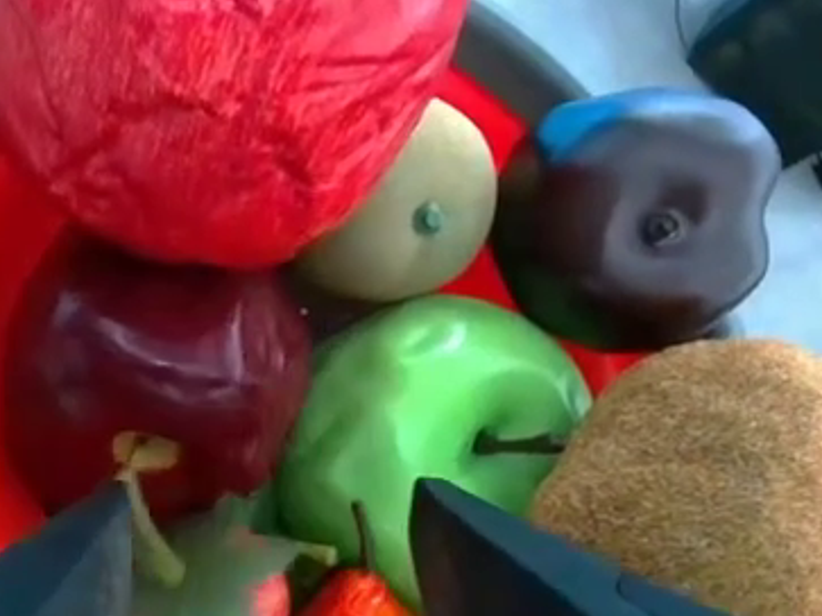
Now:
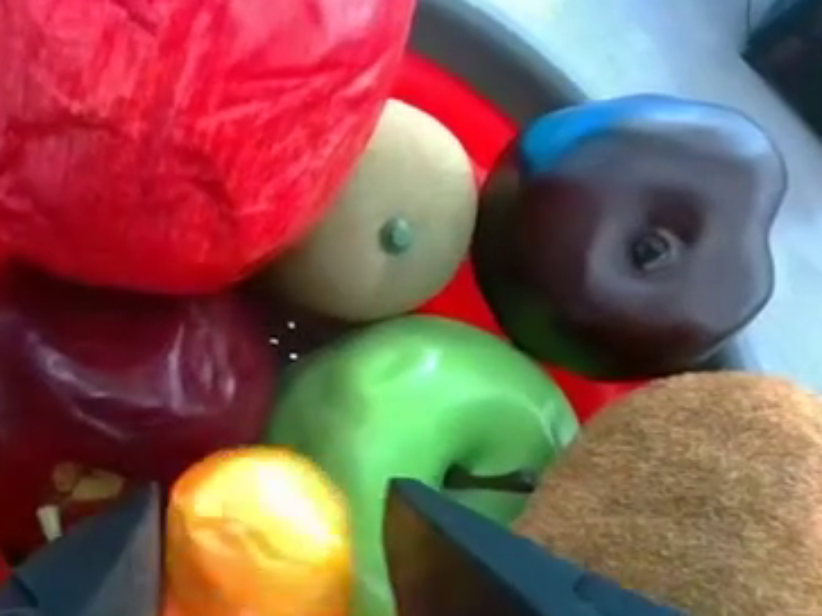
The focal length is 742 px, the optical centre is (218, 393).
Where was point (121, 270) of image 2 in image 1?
[196, 245]
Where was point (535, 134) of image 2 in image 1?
[550, 125]
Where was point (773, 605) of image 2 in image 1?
[795, 535]
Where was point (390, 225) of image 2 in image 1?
[424, 208]
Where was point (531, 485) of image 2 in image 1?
[560, 445]
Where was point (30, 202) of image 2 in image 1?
[120, 180]
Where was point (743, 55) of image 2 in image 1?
[688, 60]
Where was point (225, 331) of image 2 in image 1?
[273, 308]
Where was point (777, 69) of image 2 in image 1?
[718, 74]
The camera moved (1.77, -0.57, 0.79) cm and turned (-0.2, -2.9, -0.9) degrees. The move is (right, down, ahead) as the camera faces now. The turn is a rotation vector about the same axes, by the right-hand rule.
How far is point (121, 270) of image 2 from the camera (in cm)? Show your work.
Match in image 1: (196, 245)
Lens distortion: small
Corrected for the turn = (196, 245) rotated by (0.2, 2.9, 0.9) degrees = (236, 242)
Disparity in x = 236 - 121 = 115 px
Pixels from centre = 236 - 218 = 18 px
Depth = (focal length * move right - pixels from centre * move ahead) / disparity = (742 * 1.77 - 18 * 0.79) / 115 = (1313.34 - 14.22) / 115 = 1299.12 / 115 = 11.3 cm
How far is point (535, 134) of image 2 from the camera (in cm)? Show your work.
Match in image 1: (550, 125)
Lens distortion: small
Corrected for the turn = (550, 125) rotated by (0.2, 2.9, 0.9) degrees = (601, 121)
Disparity in x = 601 - 535 = 66 px
Pixels from centre = 601 - 218 = 383 px
Depth = (focal length * move right - pixels from centre * move ahead) / disparity = (742 * 1.77 - 383 * 0.79) / 66 = (1313.34 - 302.57) / 66 = 1010.77 / 66 = 15.3 cm
